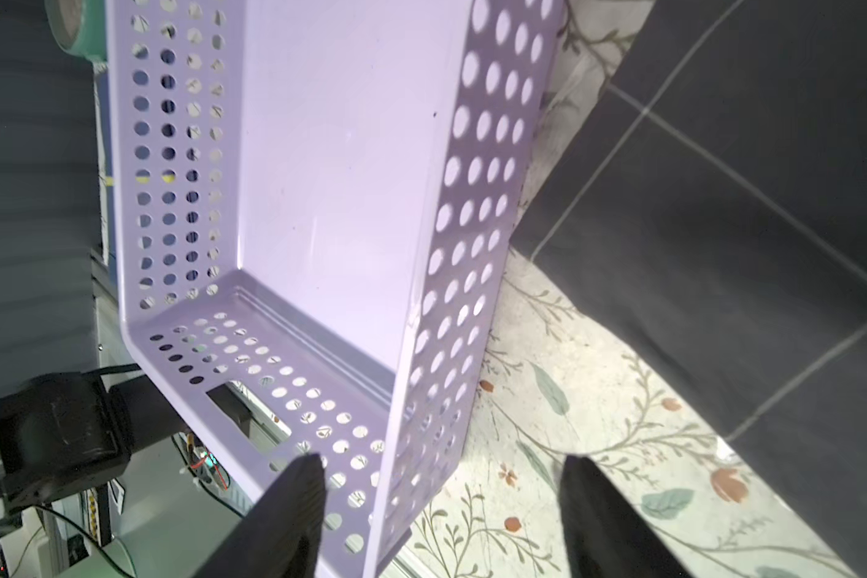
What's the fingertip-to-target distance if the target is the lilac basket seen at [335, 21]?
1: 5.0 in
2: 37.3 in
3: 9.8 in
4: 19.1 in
3

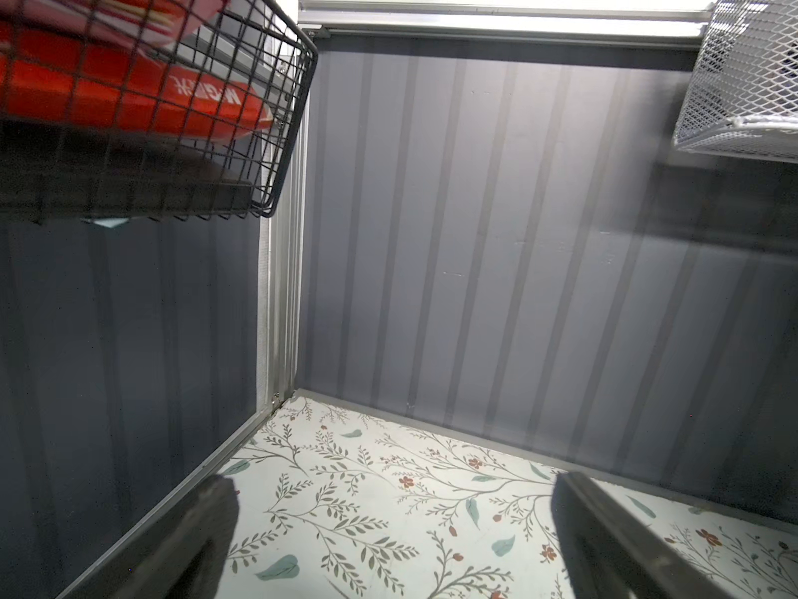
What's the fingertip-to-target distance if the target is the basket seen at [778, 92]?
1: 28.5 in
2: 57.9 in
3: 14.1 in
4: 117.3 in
3

